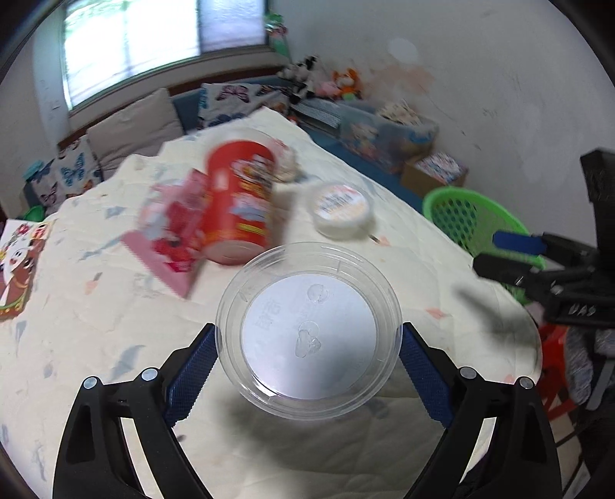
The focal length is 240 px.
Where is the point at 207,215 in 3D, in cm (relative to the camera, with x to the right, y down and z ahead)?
(-8.2, -3.8, 18.2)

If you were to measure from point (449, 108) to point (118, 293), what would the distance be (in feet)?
3.983

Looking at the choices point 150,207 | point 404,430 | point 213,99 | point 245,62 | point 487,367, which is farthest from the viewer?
point 245,62

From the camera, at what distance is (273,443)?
119 millimetres

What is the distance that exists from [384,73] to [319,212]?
1.234m

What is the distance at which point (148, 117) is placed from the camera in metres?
0.966

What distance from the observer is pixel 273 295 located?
120 mm

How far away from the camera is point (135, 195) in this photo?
0.314m

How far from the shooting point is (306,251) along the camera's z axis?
12.8 centimetres

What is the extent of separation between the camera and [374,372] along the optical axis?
103mm

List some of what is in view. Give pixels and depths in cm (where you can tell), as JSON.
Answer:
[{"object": "clear plastic cup", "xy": [309, 329]}, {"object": "table", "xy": [96, 345]}, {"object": "pink wrapper", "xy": [168, 234], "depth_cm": 18.0}, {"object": "red snack tub", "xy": [240, 203], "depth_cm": 18.0}, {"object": "crumpled wrapper", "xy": [286, 163], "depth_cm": 28.1}]

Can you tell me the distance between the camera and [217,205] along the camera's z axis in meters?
0.179

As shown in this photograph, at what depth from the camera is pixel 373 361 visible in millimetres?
105

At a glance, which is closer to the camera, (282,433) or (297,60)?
(282,433)

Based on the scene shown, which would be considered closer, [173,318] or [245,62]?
[173,318]

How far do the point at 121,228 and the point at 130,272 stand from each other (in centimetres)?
10.6

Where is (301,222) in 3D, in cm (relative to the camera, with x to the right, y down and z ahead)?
(-0.5, -4.2, 25.7)
